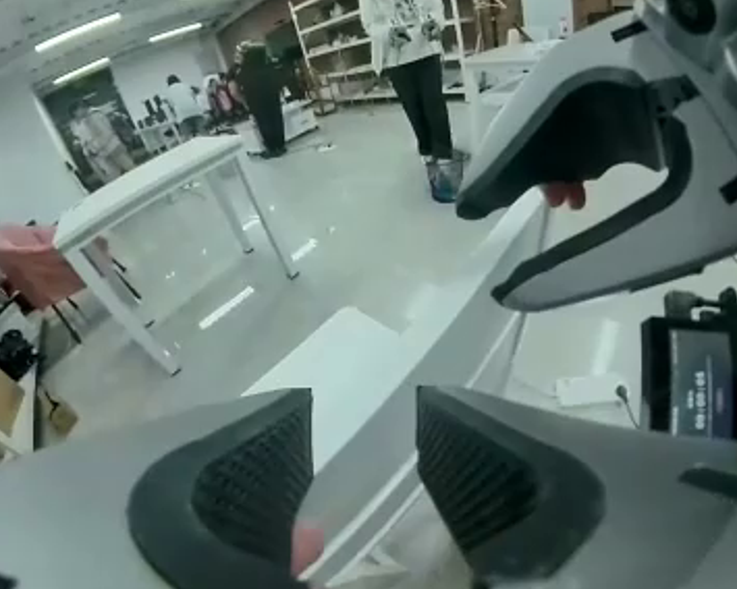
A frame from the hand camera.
> Based on this photo, what's the distance between the white table at pixel (169,189) and pixel (351,52)?
Straight line: 14.8 ft.
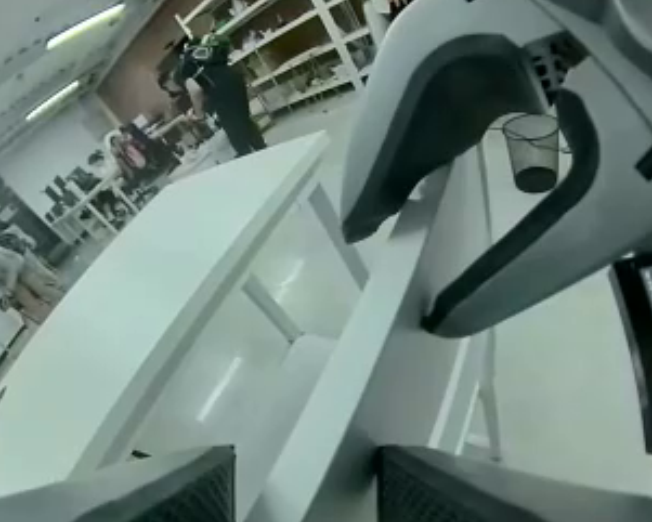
> Based on this photo, what's the distance between pixel (510,276) and the thin backrest at pixel (343,358)?
Straight line: 0.2 ft.
